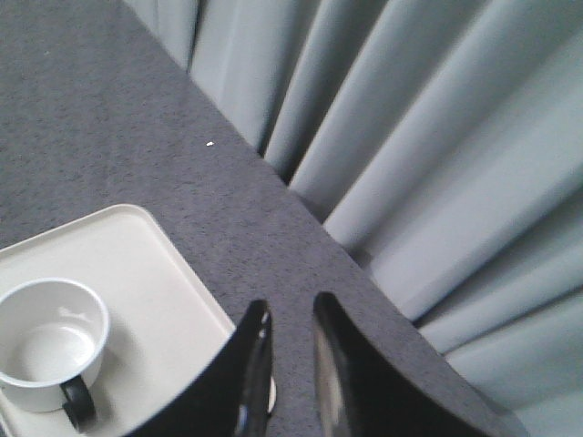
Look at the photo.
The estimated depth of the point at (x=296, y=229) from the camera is 62.6 centimetres.
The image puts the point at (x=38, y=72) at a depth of 65.5 centimetres.
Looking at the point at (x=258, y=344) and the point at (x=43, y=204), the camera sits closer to the point at (x=258, y=344).
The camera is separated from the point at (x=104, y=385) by 42.9 centimetres.
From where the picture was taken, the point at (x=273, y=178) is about 67.2 centimetres away.
